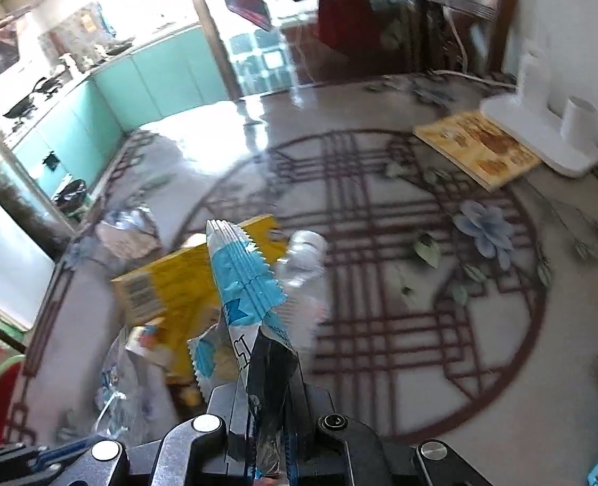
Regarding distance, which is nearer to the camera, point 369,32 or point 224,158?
point 224,158

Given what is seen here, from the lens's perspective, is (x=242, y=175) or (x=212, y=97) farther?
(x=212, y=97)

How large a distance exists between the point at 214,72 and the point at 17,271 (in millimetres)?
2032

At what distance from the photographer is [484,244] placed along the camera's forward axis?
1.003 feet

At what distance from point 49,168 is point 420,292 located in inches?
92.55

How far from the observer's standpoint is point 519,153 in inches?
14.87

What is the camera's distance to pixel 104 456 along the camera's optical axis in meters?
0.055

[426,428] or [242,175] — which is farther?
[242,175]

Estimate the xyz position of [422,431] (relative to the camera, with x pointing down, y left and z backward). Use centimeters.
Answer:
(14.1, -9.9, -20.9)

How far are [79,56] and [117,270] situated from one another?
324.6cm

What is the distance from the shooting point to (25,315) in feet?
4.405

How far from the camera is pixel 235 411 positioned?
85 millimetres

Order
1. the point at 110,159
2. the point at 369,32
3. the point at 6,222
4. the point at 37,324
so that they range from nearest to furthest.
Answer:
1. the point at 37,324
2. the point at 369,32
3. the point at 6,222
4. the point at 110,159

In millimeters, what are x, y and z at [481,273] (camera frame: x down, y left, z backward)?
(26, -180, -286)

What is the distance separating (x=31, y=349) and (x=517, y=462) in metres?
0.579

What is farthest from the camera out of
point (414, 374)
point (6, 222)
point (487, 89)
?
point (6, 222)

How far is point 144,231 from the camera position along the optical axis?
0.371 meters

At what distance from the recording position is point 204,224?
0.409m

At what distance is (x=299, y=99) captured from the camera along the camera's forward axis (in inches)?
23.22

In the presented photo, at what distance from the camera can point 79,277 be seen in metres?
0.400

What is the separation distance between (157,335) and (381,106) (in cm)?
49.0

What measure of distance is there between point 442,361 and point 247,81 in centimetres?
115.9

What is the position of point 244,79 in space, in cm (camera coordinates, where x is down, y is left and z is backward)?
(-61.4, 19.0, -110.5)
